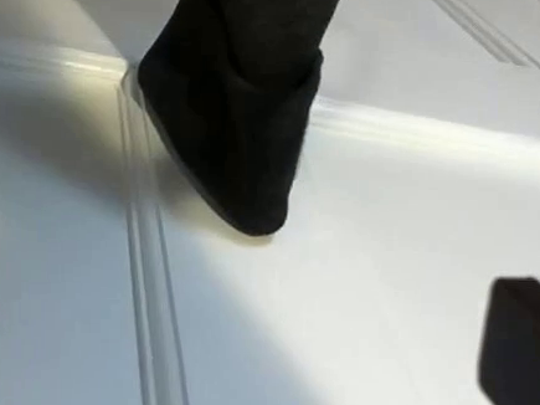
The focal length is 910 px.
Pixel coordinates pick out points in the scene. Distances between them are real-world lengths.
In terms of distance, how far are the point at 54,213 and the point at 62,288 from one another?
0.063 m

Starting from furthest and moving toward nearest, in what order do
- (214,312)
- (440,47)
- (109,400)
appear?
(440,47), (214,312), (109,400)

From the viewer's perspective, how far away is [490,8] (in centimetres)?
101.7

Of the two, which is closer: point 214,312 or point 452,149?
point 214,312

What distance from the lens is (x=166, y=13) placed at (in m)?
0.731

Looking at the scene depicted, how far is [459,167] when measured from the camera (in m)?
0.632

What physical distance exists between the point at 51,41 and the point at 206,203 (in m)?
0.214

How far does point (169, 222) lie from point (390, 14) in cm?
50.4

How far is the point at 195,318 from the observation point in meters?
0.392

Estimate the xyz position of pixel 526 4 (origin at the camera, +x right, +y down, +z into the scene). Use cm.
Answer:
(27.1, -21.6, 108.5)

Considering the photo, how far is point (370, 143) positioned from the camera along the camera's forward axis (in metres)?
0.633

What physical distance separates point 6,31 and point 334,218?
0.255m

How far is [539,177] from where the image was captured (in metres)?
0.654

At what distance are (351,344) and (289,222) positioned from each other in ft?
0.338

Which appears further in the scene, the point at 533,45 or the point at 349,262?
the point at 533,45

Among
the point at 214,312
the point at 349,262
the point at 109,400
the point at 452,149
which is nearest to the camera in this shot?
the point at 109,400

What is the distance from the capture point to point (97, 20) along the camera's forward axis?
2.188 feet

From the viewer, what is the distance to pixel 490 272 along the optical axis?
509 millimetres

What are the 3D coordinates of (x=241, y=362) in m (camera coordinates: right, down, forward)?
(-0.012, 0.065, 0.375)

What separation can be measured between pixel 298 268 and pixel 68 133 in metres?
0.160

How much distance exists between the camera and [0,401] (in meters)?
0.310

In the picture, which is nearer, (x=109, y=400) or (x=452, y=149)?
(x=109, y=400)

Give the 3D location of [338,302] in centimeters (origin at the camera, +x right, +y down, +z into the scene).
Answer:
(3.0, 4.6, 43.9)
